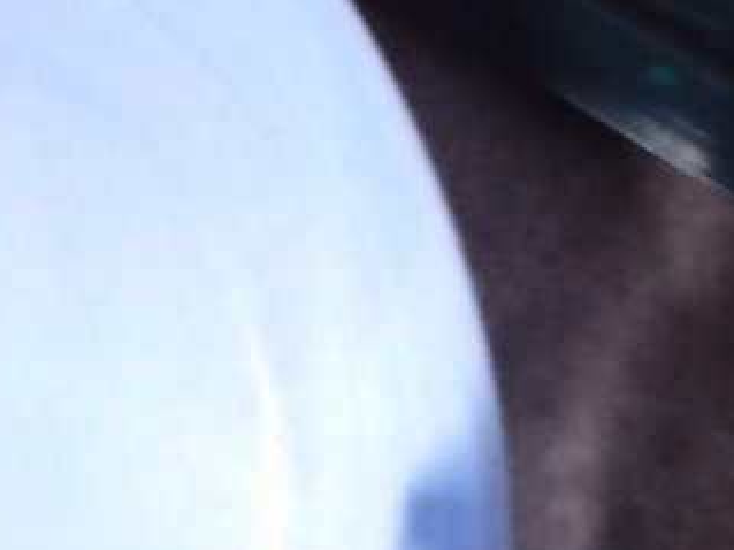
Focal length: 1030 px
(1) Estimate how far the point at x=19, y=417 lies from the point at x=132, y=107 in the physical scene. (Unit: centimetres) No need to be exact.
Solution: 5 centimetres.
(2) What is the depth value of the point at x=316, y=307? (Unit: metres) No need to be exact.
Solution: 0.13 metres.
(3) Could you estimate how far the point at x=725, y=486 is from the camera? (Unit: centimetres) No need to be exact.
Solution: 12 centimetres.
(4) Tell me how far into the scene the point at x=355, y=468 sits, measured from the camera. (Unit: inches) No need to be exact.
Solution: 5 inches.
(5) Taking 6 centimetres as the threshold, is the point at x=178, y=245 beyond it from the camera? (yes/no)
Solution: Yes.
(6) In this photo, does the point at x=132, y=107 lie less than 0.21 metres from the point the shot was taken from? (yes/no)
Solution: Yes.
